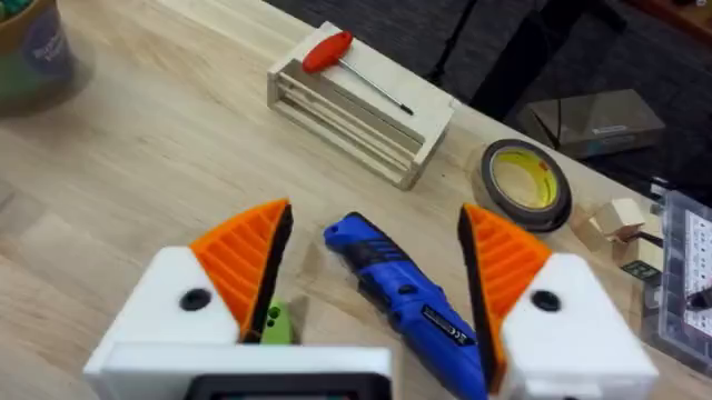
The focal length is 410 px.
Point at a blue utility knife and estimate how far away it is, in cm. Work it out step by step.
Pixel: (406, 295)
Endpoints: (391, 326), (438, 286)
Span in the image = √((438 − 391)² + (326 − 286)²) = 62 px
Physical span ≈ 5.3 cm
Depth = focal length × physical span / span in the image = 410 × 5.3 / 62 = 35.0 cm
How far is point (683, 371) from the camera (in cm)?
41.1
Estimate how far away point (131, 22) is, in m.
0.475
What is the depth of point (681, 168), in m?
1.873
